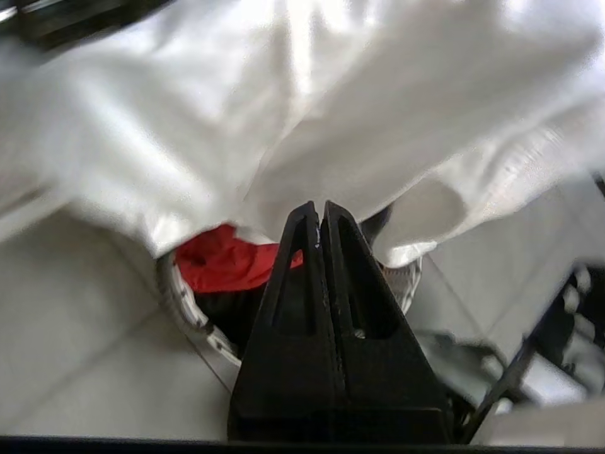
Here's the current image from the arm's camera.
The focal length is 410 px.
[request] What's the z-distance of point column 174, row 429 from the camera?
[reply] 29.4 inches
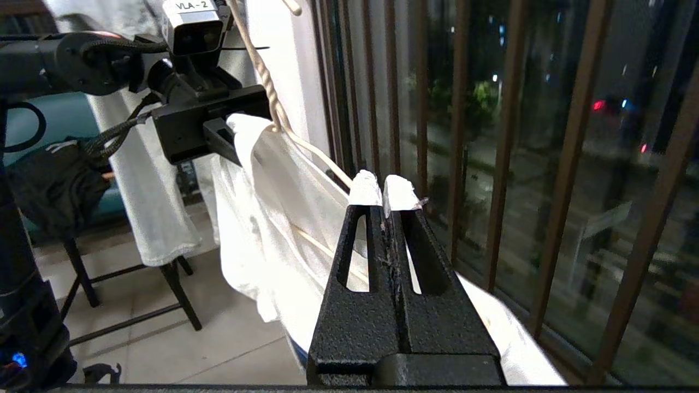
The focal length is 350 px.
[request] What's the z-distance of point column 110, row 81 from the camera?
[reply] 13.7 inches
